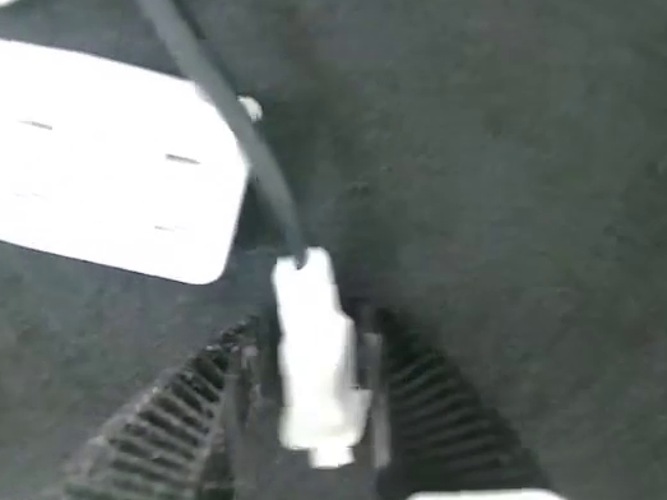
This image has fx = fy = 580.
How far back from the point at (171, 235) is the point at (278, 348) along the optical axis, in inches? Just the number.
1.0
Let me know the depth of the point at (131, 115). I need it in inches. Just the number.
3.4
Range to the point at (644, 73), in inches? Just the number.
4.2
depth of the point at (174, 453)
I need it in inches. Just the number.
3.6
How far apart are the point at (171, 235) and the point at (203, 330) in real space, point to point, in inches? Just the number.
1.2
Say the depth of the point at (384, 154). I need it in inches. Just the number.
4.3
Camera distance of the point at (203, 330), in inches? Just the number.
4.7
